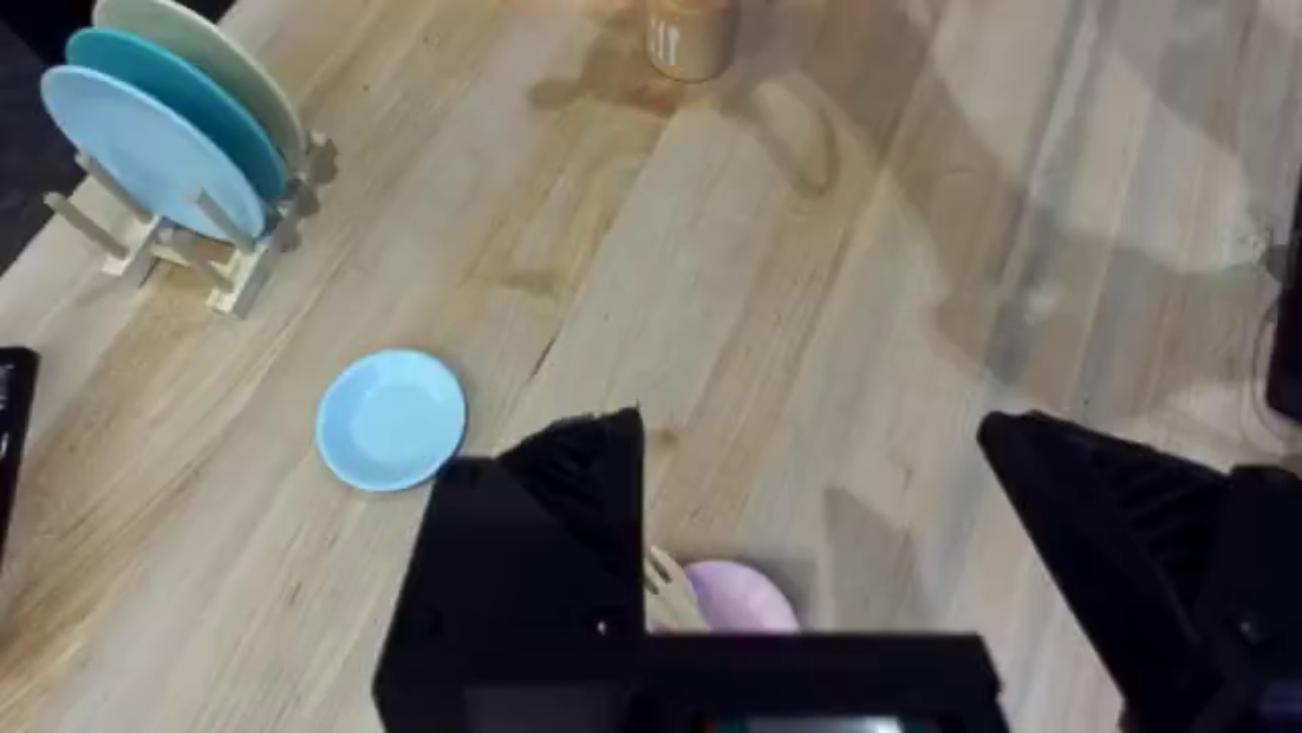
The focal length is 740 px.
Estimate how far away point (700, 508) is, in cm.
39.3
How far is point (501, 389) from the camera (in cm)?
41.6
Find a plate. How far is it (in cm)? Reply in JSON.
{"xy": [391, 414], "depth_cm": 40.7}
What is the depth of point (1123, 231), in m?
0.453
